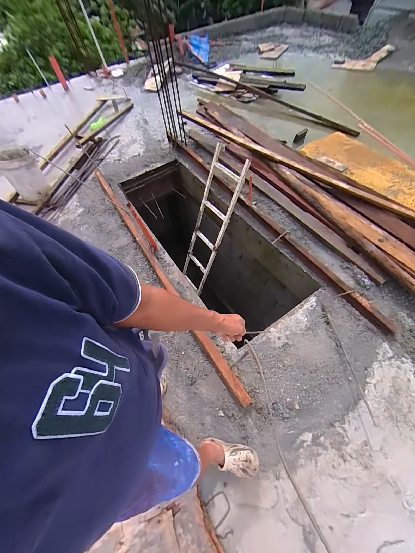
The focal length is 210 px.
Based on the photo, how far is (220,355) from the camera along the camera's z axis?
1.19 m

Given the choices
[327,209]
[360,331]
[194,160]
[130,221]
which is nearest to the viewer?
[360,331]

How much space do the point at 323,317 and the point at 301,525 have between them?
3.145 ft

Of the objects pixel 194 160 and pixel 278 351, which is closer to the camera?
pixel 278 351

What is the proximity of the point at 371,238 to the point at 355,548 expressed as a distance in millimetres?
1551

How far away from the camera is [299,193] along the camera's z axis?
1695 millimetres

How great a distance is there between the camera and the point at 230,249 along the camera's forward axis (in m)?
2.30

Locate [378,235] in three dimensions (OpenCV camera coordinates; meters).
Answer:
(1.153, -0.278, 1.389)

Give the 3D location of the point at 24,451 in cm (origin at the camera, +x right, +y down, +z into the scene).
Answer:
(-12.6, 12.1, 14.2)

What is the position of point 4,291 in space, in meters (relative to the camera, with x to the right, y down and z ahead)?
(-0.139, 0.010, 0.141)

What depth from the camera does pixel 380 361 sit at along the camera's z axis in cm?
114.6

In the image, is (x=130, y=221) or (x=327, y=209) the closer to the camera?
(x=327, y=209)

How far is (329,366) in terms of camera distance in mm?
1133

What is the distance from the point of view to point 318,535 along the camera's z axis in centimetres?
85.7

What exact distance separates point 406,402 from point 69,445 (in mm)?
1514

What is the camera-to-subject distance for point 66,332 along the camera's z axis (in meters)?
0.18

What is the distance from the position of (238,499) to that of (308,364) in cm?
69.7

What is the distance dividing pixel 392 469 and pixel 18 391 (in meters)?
1.48

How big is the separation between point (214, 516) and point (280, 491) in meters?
0.31

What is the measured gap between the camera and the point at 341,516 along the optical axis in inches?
34.33

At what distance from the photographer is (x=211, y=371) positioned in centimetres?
116.5

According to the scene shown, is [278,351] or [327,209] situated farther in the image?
[327,209]

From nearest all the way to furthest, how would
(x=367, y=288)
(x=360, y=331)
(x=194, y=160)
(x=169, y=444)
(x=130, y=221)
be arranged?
(x=169, y=444), (x=360, y=331), (x=367, y=288), (x=130, y=221), (x=194, y=160)
